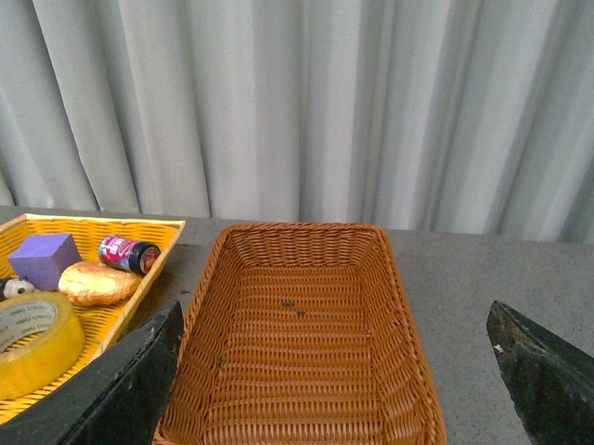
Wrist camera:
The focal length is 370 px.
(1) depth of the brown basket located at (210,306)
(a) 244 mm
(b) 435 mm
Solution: b
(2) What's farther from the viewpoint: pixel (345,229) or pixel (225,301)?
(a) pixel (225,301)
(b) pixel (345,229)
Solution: b
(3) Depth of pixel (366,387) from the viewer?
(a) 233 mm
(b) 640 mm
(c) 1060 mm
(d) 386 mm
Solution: d
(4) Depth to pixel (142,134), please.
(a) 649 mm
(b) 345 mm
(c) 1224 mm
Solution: a
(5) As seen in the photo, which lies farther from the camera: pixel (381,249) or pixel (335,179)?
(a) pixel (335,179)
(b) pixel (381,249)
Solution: a
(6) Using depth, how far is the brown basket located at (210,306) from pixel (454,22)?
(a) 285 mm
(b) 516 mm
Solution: b
